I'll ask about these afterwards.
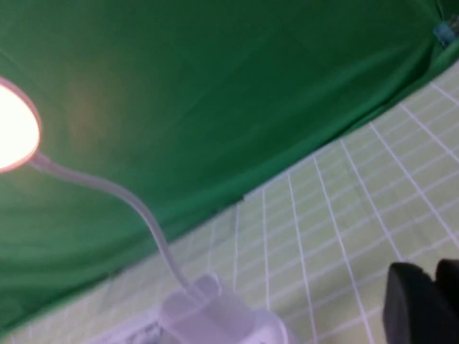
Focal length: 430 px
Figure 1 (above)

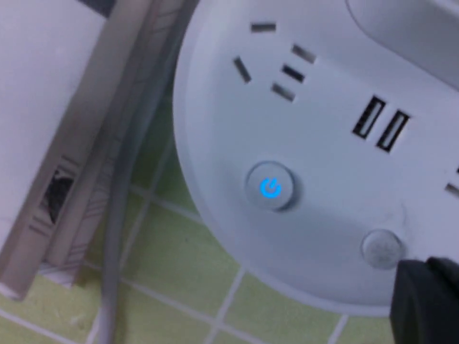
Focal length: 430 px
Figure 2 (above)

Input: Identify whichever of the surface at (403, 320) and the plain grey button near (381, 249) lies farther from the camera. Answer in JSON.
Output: {"answer": "plain grey button near (381, 249)"}
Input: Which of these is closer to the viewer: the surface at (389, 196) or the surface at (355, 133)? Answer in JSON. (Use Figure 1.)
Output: {"answer": "surface at (389, 196)"}
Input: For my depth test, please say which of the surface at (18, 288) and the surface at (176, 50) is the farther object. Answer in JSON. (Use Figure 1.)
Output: {"answer": "surface at (18, 288)"}
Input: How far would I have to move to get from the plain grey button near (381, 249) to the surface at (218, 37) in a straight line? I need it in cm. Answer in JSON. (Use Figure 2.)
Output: {"answer_cm": 8.6}
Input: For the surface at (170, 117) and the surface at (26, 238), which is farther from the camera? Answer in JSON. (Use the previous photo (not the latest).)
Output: {"answer": "surface at (26, 238)"}
